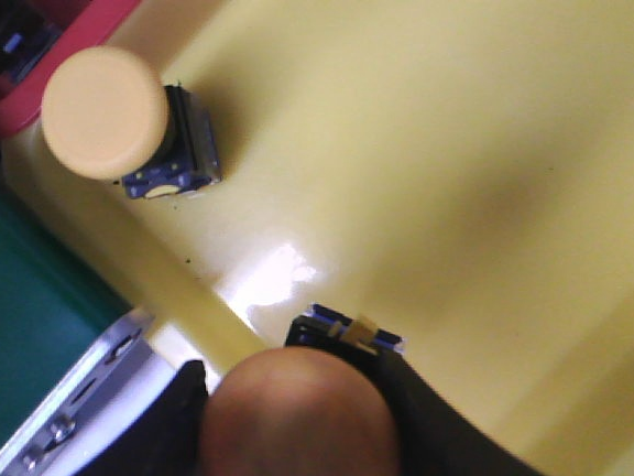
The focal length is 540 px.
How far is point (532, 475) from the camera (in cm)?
7.0
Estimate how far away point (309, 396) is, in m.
0.095
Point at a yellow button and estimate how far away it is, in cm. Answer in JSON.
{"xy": [105, 99], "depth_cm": 16.0}
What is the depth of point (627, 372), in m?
0.211
